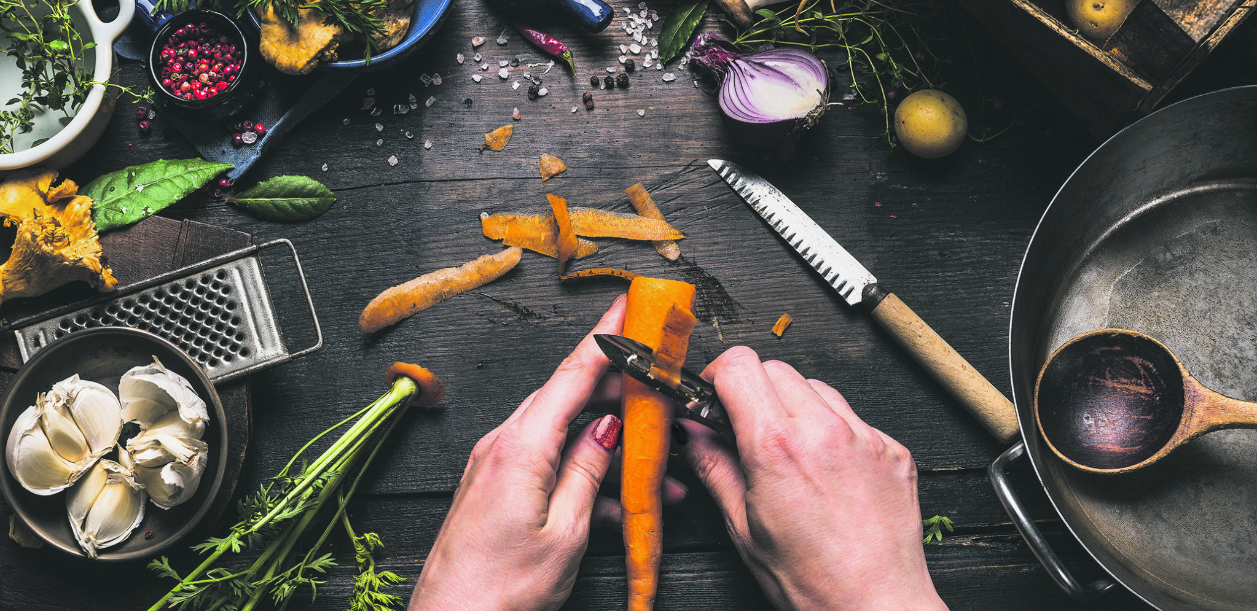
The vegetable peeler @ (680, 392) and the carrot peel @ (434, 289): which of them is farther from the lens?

the carrot peel

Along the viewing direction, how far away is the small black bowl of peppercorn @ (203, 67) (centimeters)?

42.7 cm

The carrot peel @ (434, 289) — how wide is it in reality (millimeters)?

18 mm

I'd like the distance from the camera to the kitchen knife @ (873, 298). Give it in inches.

16.7 in

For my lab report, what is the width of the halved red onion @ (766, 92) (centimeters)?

5.7 cm

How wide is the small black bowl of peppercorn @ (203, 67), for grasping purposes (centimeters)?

6.2 cm

